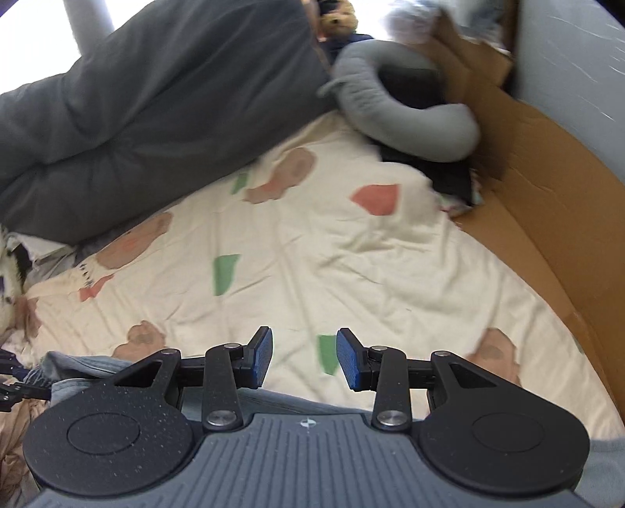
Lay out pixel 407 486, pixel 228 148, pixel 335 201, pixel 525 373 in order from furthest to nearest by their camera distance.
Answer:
pixel 228 148 > pixel 335 201 > pixel 525 373 > pixel 407 486

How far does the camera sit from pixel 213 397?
6.3 cm

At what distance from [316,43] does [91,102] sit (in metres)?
0.443

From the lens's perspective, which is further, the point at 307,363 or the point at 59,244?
the point at 59,244

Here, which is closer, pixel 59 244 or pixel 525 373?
pixel 525 373

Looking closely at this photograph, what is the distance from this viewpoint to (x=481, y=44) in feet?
1.024

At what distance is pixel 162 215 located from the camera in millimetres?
545

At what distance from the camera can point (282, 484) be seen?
0.041m

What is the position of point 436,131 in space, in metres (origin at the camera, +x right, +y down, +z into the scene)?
(0.202, -0.216, 0.398)

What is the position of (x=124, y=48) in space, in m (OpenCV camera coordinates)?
(-0.335, -0.400, 0.339)

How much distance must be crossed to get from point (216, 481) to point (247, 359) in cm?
5.2

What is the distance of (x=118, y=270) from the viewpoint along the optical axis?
18.80 inches

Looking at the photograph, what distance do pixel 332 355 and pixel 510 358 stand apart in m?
0.231

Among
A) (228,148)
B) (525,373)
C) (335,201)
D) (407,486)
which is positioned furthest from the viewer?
(228,148)

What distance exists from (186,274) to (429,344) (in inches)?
14.44

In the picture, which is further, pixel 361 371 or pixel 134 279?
pixel 134 279

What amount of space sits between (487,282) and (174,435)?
41.4 centimetres

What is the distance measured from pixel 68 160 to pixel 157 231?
265 millimetres

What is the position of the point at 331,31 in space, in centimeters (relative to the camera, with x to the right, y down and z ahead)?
(4.6, -46.8, 44.1)

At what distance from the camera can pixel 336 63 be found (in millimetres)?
443

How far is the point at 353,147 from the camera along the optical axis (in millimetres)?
477

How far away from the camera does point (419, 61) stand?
0.442 metres

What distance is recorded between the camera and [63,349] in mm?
381
